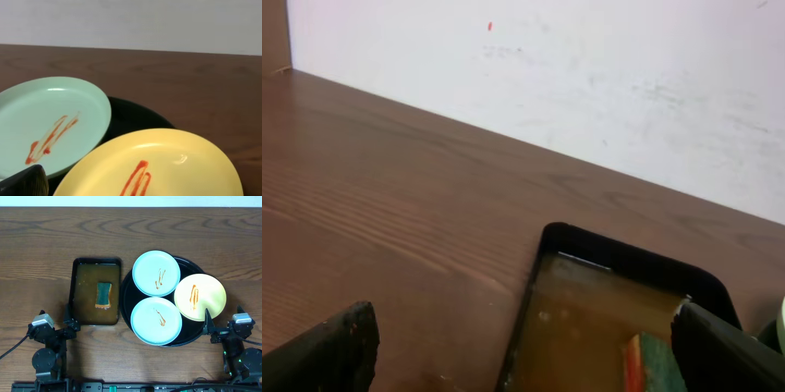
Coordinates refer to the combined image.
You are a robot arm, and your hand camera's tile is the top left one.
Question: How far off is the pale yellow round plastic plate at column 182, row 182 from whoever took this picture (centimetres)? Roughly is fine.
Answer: 26 cm.

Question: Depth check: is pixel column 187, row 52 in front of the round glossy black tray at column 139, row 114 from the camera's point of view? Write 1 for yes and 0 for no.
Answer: 0

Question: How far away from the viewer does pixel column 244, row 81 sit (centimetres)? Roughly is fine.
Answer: 44 cm.

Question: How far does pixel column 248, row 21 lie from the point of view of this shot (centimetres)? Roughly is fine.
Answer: 52 cm.

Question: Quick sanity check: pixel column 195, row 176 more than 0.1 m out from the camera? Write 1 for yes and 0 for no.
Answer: 1

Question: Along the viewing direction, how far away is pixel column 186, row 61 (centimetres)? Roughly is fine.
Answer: 52 cm.

